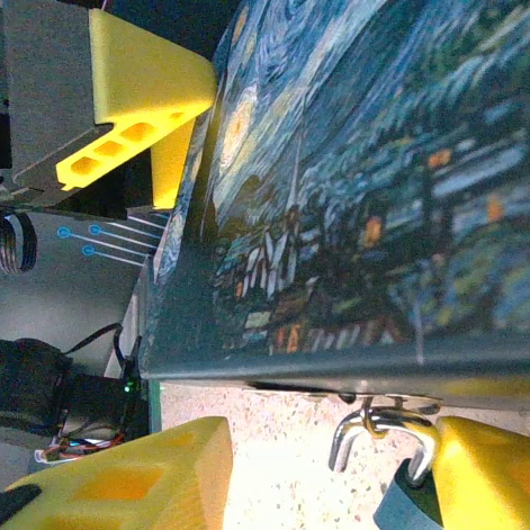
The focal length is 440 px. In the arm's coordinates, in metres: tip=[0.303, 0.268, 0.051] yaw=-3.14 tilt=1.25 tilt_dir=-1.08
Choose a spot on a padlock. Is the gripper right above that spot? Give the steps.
Padlock: at (411, 501)
Spot straight below the gripper: (366, 442)
Gap right in the image ≈ 0.002 m
Gap up in the image ≈ -0.011 m
Image right, in the arm's axes = (cos(yaw), sin(yaw)) = (cos(-3.14), sin(-3.14)) = (-1.000, -0.002)
Image up, in the arm's axes = (-sin(yaw), cos(yaw)) = (0.002, -1.000)
Move = gap right × image right + gap up × image up = 0.002 × (-1.000, -0.002) + (-0.011) × (0.002, -1.000) = (-0.002, 0.011) m
Target = tip + move = (0.303, 0.268) + (-0.002, 0.011) = (0.301, 0.279) m
Length of the move = √((-0.002)² + 0.011²) = 0.011 m
Lined up (within 0.02 m)? 0.011 < 0.02, so yes
